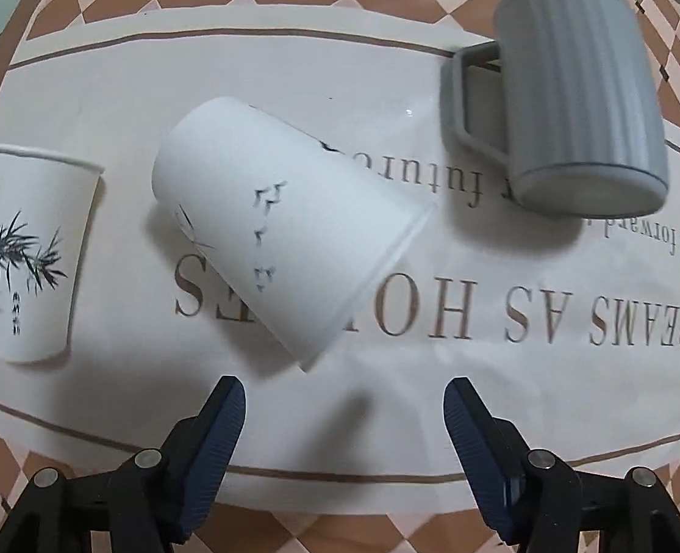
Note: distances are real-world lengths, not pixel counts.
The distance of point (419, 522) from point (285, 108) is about 224mm.
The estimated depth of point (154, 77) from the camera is 165mm.
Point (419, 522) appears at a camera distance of 167mm.
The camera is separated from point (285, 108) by 169mm.
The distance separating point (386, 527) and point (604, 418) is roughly 147mm.
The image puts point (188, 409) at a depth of 161mm.
